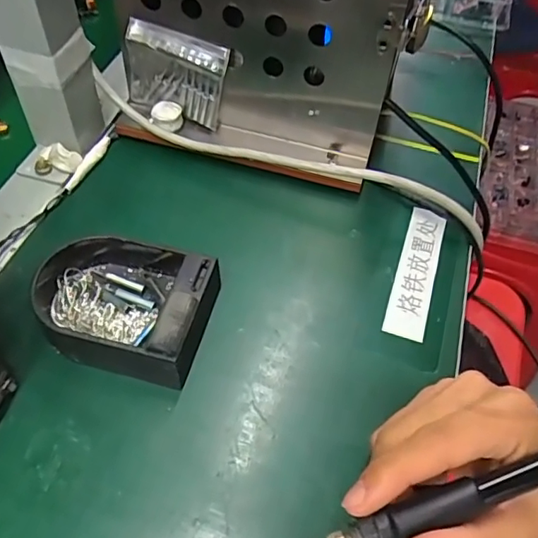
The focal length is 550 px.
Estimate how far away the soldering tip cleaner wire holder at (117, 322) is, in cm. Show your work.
Edge pixels: (33, 278), (206, 326)
True span ≈ 10.8 cm
Span in the image = √((206 - 33)² + (326 - 278)²) = 180 px
Depth = focal length × true span / span in the image = 550 × 10.8 / 180 = 33.0 cm
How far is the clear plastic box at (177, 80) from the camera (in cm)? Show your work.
Edge pixels: (124, 43), (225, 76)
True span ≈ 7.9 cm
Span in the image = √((225 - 124)² + (76 - 43)²) = 106 px
Depth = focal length × true span / span in the image = 550 × 7.9 / 106 = 41.0 cm
